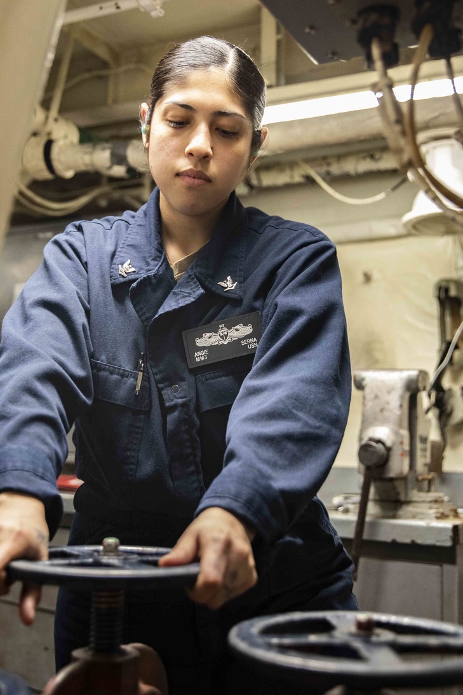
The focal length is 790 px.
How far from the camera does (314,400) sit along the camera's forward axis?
107 centimetres

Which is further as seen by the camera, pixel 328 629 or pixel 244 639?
pixel 328 629

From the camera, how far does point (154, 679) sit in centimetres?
102

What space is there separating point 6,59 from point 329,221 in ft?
10.1

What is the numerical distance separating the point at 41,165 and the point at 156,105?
2186mm

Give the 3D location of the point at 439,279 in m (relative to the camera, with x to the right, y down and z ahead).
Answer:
(0.88, -0.29, 3.36)

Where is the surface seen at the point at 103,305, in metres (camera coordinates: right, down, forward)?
(-0.21, -0.07, 1.29)

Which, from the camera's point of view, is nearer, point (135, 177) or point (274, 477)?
point (274, 477)

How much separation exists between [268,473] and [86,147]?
2684mm

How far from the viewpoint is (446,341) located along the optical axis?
130 inches

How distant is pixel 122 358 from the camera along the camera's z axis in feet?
4.15

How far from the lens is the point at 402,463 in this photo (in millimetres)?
2414

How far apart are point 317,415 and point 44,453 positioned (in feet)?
1.18

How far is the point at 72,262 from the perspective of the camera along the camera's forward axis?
131cm

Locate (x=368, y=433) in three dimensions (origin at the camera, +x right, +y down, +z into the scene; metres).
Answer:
(0.42, 0.26, 2.44)

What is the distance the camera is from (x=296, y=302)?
1.15 meters

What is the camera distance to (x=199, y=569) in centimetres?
84

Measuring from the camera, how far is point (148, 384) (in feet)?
4.13

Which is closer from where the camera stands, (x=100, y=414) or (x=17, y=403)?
(x=17, y=403)

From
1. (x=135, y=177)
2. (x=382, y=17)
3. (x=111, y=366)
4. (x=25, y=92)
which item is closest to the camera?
(x=25, y=92)

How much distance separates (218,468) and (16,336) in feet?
1.22

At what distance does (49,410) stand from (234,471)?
29 cm

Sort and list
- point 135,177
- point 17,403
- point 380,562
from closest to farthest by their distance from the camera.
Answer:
point 17,403, point 380,562, point 135,177
